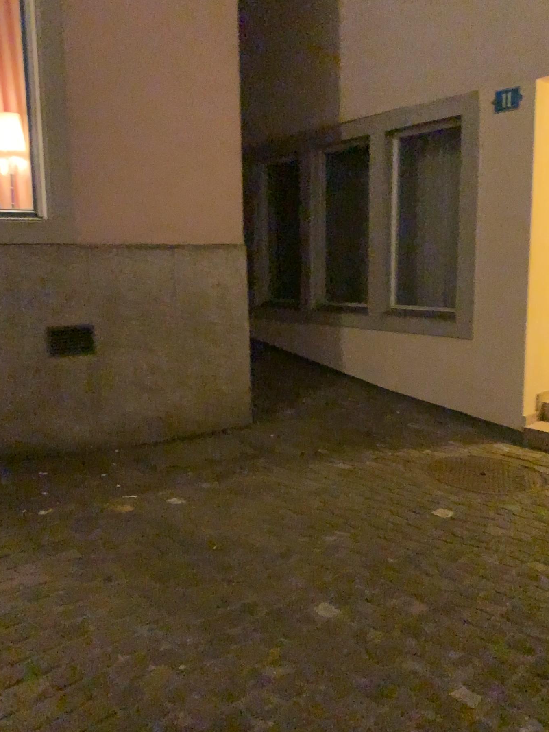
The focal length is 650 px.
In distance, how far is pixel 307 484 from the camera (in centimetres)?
383

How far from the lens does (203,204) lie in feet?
15.5

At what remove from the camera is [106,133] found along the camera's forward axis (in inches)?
168

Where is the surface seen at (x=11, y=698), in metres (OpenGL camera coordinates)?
(-0.80, -1.01, -1.99)

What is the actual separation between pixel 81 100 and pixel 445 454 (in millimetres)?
3368

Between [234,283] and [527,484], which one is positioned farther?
[234,283]

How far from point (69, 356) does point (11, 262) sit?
71 cm

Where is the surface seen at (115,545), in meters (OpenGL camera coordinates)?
(-0.72, -0.81, -2.96)

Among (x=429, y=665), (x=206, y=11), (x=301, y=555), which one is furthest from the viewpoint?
(x=206, y=11)

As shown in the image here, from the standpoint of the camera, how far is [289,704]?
2034 millimetres

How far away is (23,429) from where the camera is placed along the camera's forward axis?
4204mm

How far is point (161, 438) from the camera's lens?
4670mm

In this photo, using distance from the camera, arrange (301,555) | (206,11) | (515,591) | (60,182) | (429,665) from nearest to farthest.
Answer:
(429,665) < (515,591) < (301,555) < (60,182) < (206,11)

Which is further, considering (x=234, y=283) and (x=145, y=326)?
(x=234, y=283)

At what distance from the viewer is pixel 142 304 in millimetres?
4549

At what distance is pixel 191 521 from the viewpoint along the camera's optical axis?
10.7 feet

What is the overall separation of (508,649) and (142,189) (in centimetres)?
354

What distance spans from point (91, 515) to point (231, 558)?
83cm

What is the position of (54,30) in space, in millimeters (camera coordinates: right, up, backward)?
(-1385, 2112, -4015)

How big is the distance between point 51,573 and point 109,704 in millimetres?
836

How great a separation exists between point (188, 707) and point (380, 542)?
54.2 inches

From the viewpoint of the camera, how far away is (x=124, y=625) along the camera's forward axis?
236cm

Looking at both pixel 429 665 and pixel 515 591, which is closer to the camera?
pixel 429 665
